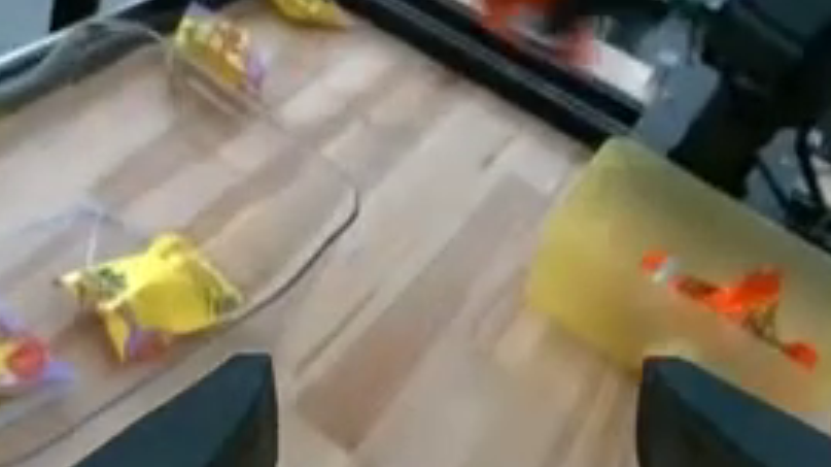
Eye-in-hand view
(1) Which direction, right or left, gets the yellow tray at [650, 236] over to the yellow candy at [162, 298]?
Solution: Left
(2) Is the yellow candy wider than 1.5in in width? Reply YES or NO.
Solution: YES
